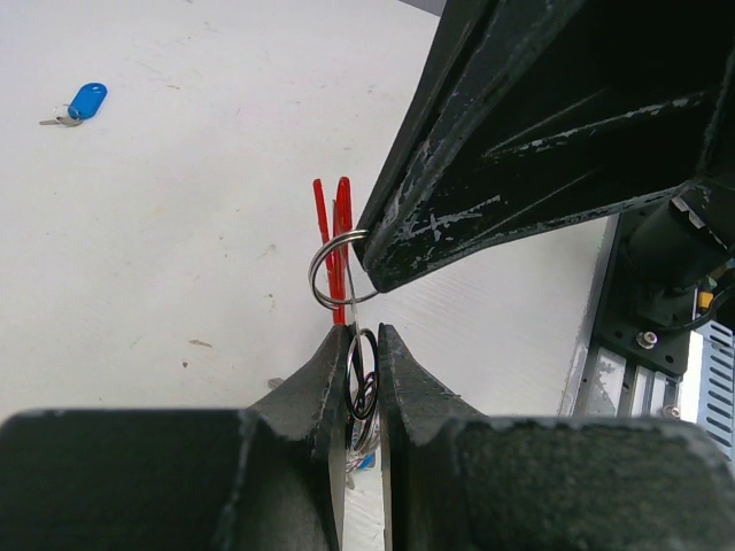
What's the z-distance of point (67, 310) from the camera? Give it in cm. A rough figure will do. 29 centimetres or so.
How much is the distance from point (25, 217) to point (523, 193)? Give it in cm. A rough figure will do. Around 36 centimetres.
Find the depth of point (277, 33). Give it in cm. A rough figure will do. Somewhere near 49 centimetres.
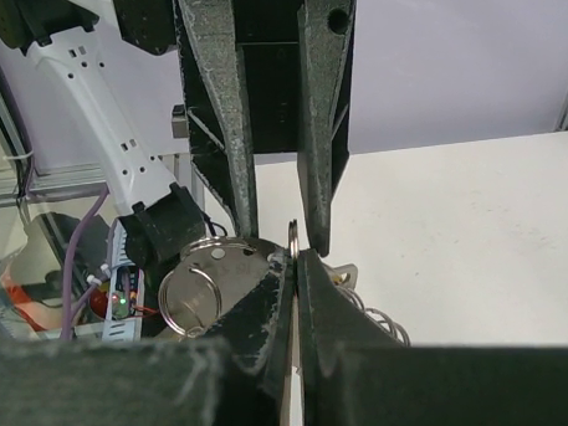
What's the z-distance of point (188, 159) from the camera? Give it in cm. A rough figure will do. 85 centimetres or so.
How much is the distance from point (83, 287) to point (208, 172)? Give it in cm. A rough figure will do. Around 54 centimetres.
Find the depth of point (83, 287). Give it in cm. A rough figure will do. Somewhere near 67 centimetres.
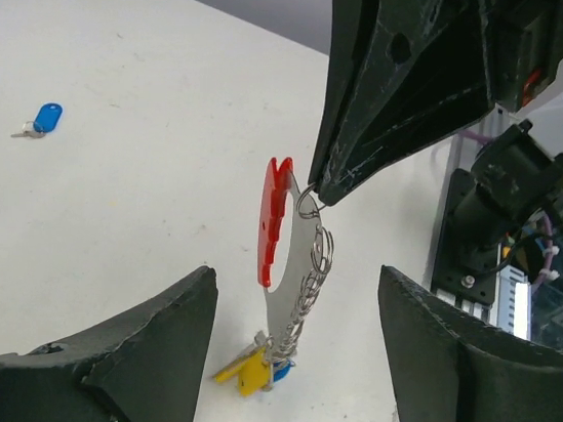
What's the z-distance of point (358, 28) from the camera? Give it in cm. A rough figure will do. 13 centimetres or so.
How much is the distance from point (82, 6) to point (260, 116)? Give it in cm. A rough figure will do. Around 33 centimetres.
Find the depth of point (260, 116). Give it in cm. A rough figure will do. Somewhere near 54 centimetres.
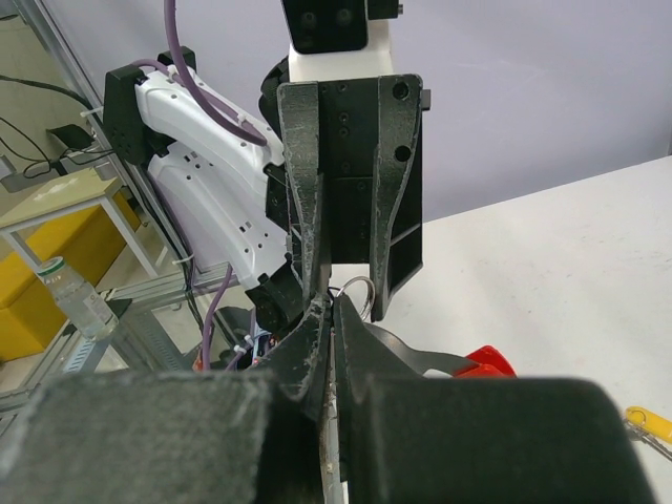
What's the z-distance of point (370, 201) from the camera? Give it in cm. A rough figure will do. 22 centimetres or so.
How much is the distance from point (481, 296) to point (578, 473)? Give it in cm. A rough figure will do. Around 59 centimetres.
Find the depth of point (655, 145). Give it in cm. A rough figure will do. Somewhere near 80 centimetres.
